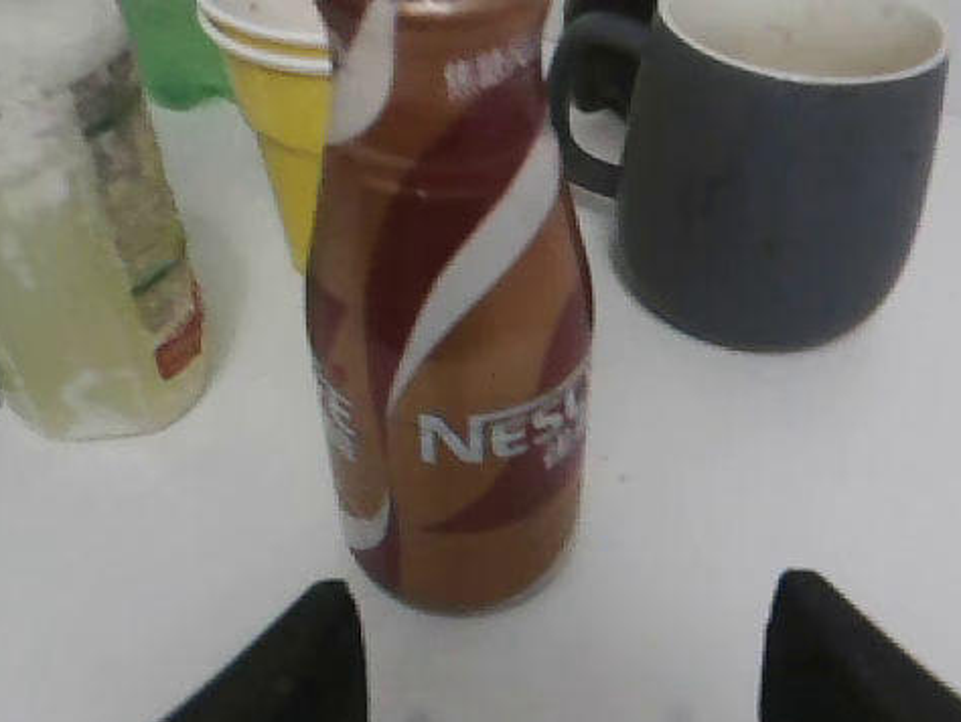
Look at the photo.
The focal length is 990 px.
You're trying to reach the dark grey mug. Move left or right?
right
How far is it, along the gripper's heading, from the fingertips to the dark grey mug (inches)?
6.2
